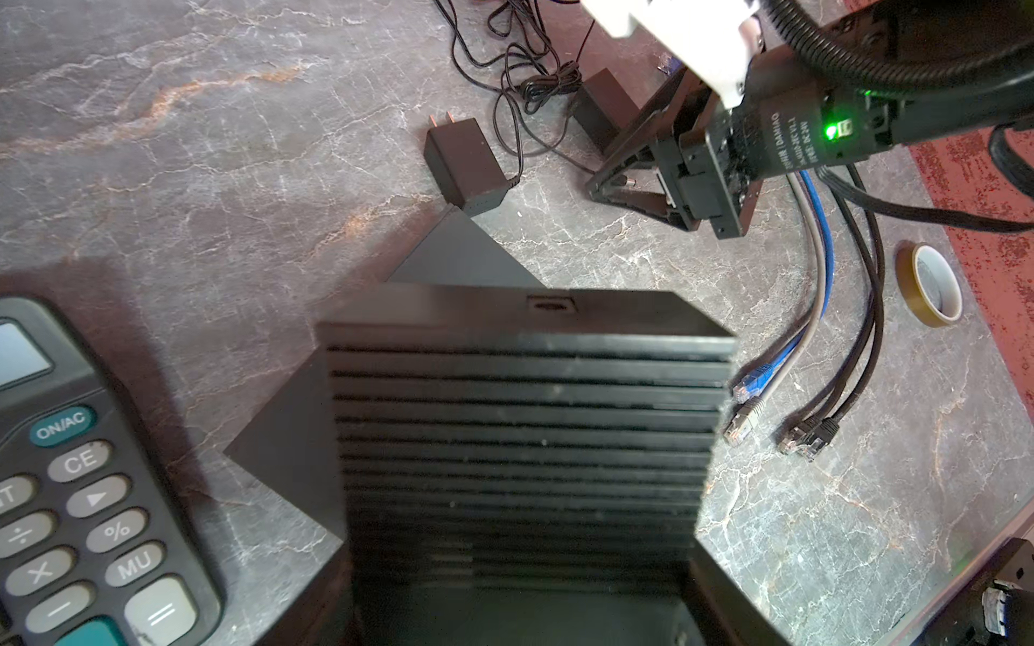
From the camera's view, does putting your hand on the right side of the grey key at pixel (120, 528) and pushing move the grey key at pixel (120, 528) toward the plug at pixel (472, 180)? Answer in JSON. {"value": "no"}
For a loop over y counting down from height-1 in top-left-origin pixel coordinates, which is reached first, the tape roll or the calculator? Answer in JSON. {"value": "the calculator"}
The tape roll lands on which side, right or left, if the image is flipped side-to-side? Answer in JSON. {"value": "left"}
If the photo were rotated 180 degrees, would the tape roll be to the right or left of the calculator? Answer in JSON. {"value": "left"}
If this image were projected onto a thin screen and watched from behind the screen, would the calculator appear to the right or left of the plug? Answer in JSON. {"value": "right"}
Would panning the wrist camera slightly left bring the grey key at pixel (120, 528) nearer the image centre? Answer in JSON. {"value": "yes"}
